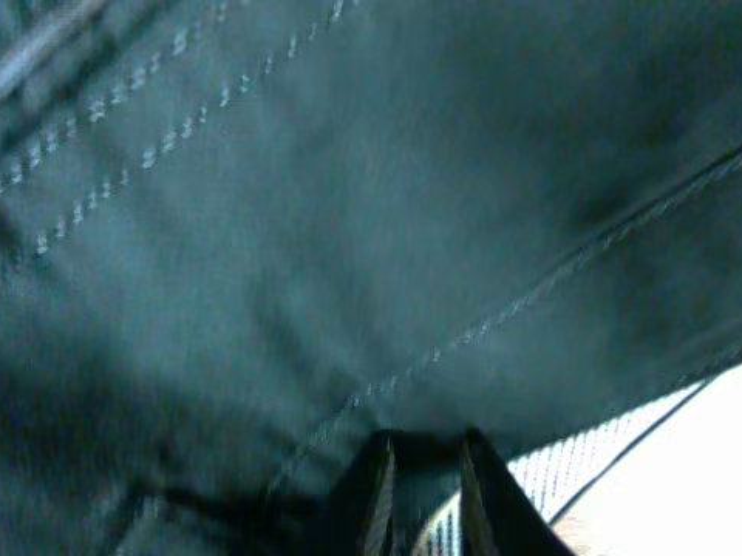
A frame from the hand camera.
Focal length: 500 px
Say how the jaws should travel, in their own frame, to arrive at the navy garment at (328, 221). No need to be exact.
left 2 cm, up 4 cm, forward 2 cm
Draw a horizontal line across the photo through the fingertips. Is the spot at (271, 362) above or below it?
above
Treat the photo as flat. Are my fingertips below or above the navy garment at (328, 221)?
below
